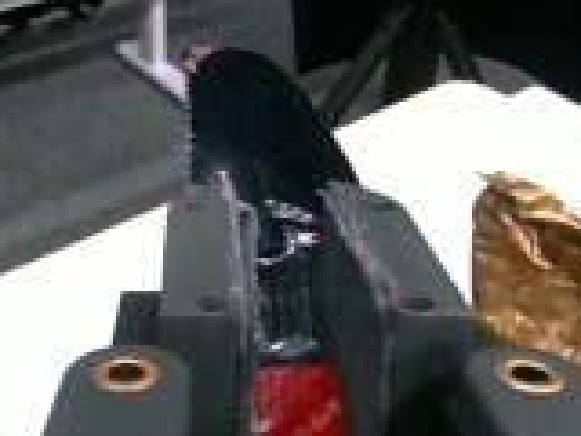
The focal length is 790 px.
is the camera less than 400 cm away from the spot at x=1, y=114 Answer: Yes.
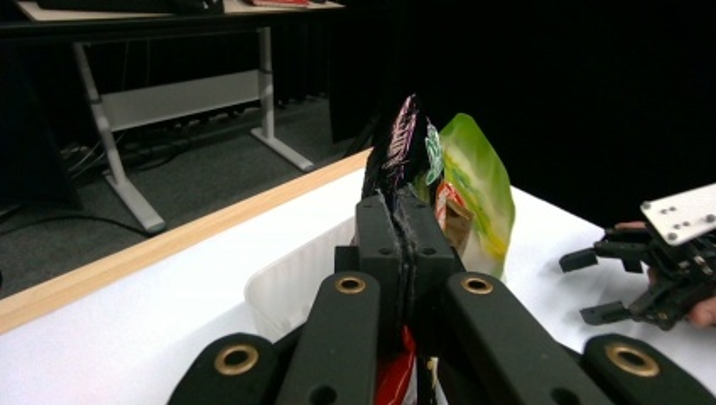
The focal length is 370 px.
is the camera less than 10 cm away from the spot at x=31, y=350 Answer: No.
